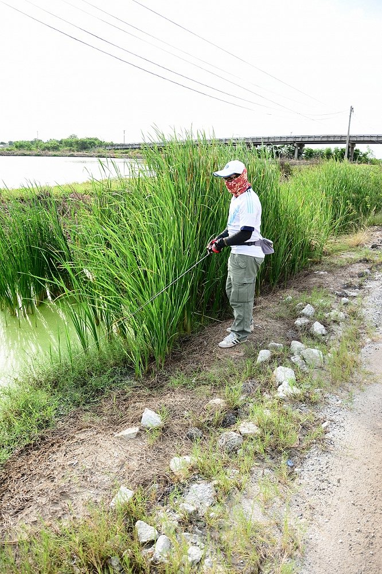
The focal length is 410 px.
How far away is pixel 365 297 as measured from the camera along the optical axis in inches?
184

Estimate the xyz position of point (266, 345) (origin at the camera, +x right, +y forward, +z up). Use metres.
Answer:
(0.64, 3.48, -0.50)

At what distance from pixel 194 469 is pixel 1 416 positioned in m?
1.44

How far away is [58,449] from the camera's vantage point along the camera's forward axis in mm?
2469

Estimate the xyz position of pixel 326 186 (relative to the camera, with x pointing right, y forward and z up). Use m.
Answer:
(2.67, 8.09, 1.98)

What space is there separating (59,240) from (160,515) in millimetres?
3336

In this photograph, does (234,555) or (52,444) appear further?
(52,444)

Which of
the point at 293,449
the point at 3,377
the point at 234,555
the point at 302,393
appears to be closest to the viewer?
the point at 234,555

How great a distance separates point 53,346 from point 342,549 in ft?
10.8

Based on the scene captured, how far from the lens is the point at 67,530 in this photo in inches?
71.0

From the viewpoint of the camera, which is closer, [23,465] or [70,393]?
[23,465]

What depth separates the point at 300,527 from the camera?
72.6 inches

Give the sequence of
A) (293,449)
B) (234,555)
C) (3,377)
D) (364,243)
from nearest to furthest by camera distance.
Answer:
1. (234,555)
2. (293,449)
3. (3,377)
4. (364,243)

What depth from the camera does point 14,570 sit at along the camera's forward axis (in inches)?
67.4

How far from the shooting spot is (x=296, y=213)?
5.34 m

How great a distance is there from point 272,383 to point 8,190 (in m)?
4.40

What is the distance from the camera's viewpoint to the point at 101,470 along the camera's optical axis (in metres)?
2.23

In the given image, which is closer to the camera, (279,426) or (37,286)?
(279,426)

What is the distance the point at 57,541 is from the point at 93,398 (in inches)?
48.1

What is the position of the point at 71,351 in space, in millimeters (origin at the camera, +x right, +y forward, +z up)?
(-1025, 3547, -556)

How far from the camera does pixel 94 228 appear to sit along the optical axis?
146 inches

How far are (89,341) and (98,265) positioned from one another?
1.07 metres

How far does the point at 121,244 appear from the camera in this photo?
10.4 feet
